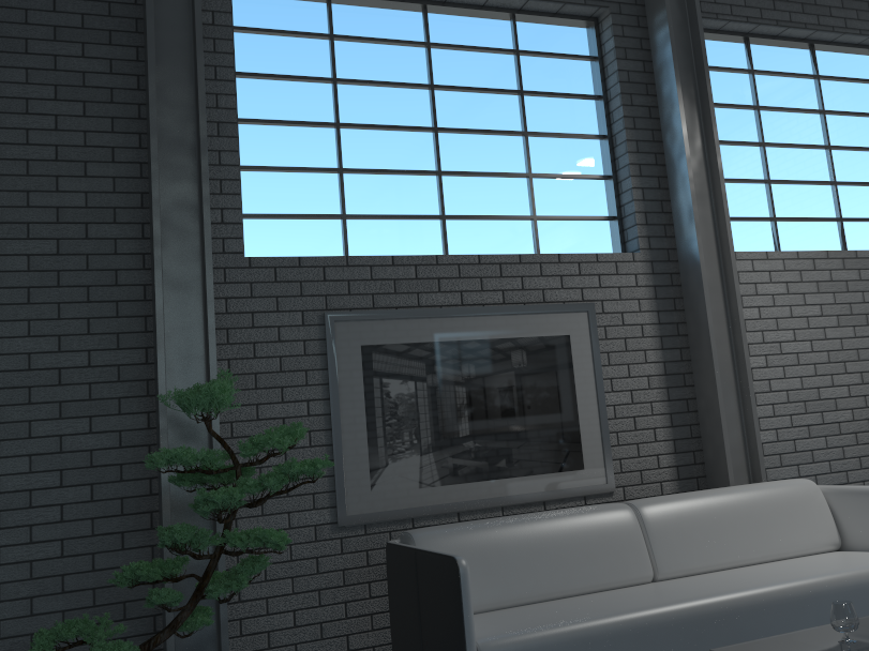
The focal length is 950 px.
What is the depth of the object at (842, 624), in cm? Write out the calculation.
Opposite edges: (844, 601), (844, 641)
True size ≈ 12.9 cm
Size in pixels = 641 − 601 = 40 px
Depth = focal length × true size ÷ size in pixels = 950 × 12.9 ÷ 40 = 306.4 cm
